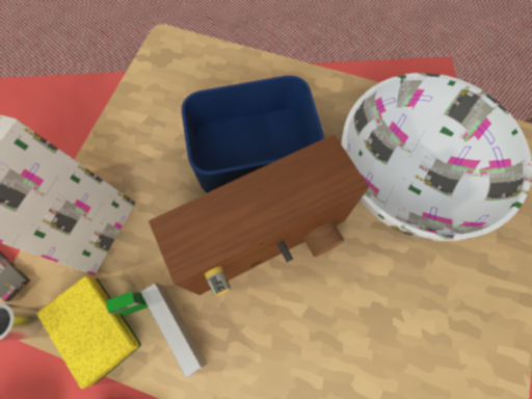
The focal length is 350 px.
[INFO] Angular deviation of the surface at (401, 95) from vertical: 25°
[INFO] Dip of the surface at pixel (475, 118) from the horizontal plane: 63°
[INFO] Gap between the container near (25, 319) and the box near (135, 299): 8.4 cm
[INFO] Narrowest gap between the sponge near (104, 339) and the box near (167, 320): 3.0 cm
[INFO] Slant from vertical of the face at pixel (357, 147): 42°
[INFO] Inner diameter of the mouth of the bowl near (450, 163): 17.9 cm
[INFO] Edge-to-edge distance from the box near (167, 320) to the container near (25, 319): 11.1 cm
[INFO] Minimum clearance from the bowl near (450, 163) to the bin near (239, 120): 1.8 cm
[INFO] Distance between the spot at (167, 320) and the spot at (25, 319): 13.8 cm
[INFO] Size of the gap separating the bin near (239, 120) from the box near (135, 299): 12.9 cm
